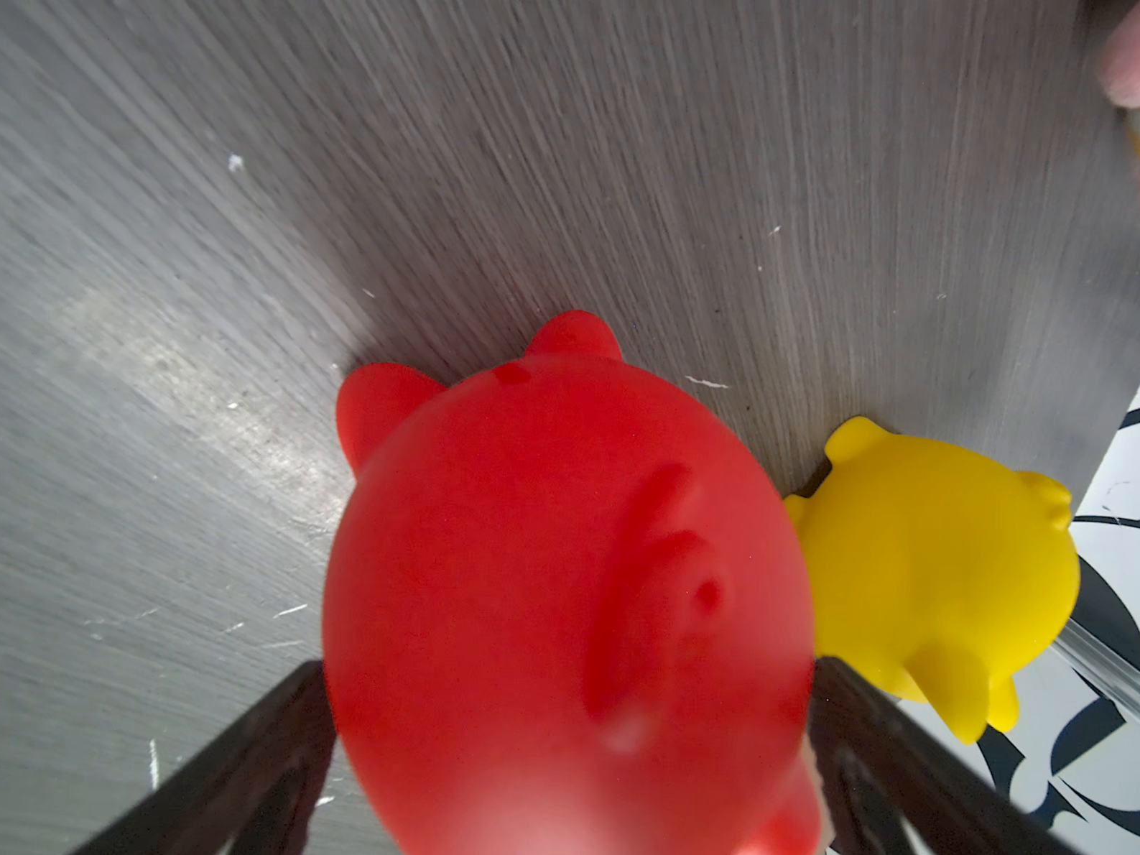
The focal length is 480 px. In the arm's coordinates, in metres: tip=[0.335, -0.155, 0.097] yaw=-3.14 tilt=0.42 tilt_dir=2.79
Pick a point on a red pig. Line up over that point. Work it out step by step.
Red pig: pixel (570, 597)
Spot straight below the gripper: (461, 436)
Gap right in the picture ≈ 0.000 m
Gap up in the picture ≈ 0.034 m (as if seen from straight overhead; perspective puts the point's pixel below the landing spot)
Picture right, in the arm's axes = (cos(yaw), sin(yaw)) = (cos(-3.14), sin(-3.14)) = (-1.000, -0.002)
Picture up, in the arm's axes = (-sin(yaw), cos(yaw)) = (0.002, -1.000)
Move = gap right * picture right + gap up * picture up = 0.000 * (-1.000, -0.002) + 0.034 * (0.002, -1.000) = (0.000, -0.034) m
New position = tip + move = (0.335, -0.155) + (0.000, -0.034) = (0.335, -0.189) m
Length of the move = sqrt(0.000^2 + (-0.034)^2) = 0.034 m
Lined up before moving (within 0.02 m)? 0.034 >= 0.02, so no
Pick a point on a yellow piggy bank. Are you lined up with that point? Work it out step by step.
Yellow piggy bank: pixel (943, 564)
Spot straight below the gripper: (461, 436)
Gap right in the picture ≈ 0.167 m
Gap up in the picture ≈ -0.058 m
Picture right, in the arm's axes = (cos(yaw), sin(yaw)) = (cos(-3.14), sin(-3.14)) = (-1.000, -0.002)
Picture up, in the arm's axes = (-sin(yaw), cos(yaw)) = (0.002, -1.000)
Move = gap right * picture right + gap up * picture up = 0.167 * (-1.000, -0.002) + (-0.058) * (0.002, -1.000) = (-0.167, 0.058) m
New position = tip + move = (0.335, -0.155) + (-0.167, 0.058) = (0.168, -0.097) m
Length of the move = sqrt((-0.167)^2 + 0.058^2) = 0.177 m
Lined up (within 0.02 m)? 0.177 >= 0.02, so no
